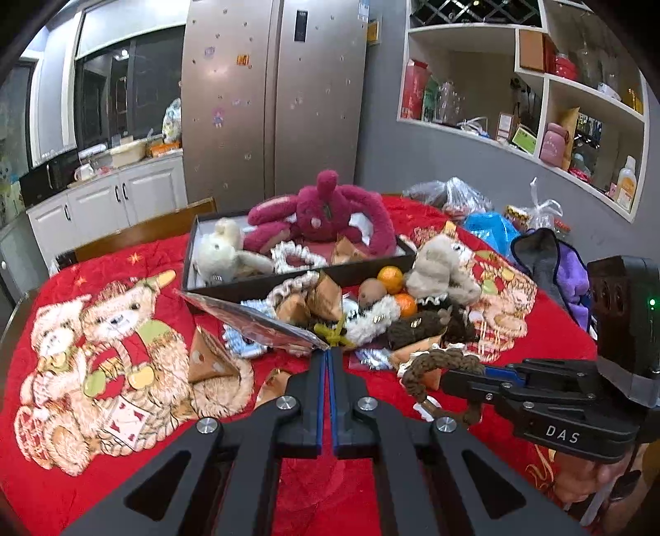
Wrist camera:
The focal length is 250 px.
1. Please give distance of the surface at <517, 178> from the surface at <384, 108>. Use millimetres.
768
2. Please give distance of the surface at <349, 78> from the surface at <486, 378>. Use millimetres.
1386
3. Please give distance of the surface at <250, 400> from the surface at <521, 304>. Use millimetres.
417
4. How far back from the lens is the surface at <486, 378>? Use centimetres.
13.2
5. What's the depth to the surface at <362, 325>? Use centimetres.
24.8
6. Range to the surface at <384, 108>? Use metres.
1.028
